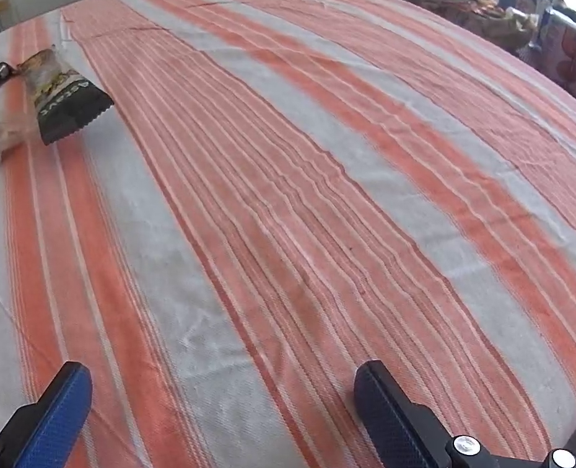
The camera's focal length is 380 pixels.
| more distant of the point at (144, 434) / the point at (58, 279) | the point at (58, 279) |
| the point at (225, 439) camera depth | 0.104 m |
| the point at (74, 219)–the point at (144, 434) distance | 0.106 m |
